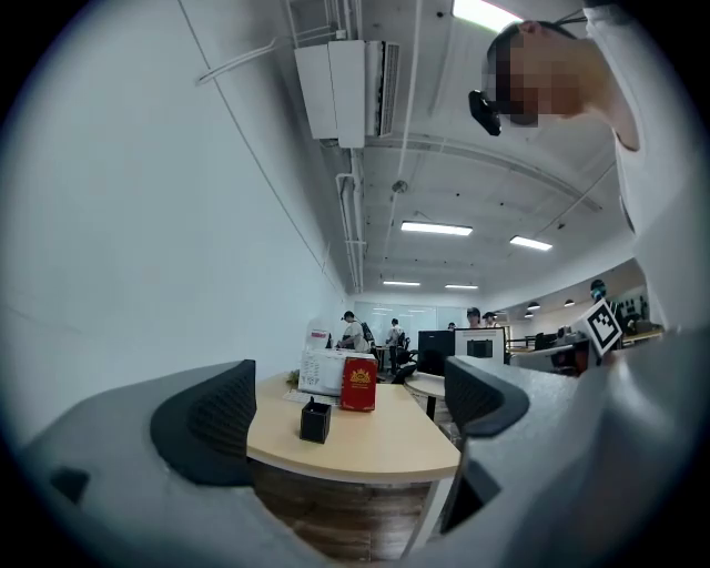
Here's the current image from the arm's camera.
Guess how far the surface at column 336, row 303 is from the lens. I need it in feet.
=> 13.7 ft from the camera.
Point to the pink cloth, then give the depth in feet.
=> There isn't a pink cloth in this view.
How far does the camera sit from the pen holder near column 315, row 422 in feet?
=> 1.5 ft or so.
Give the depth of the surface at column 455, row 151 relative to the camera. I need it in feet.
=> The camera is 5.6 ft from the surface at column 455, row 151.
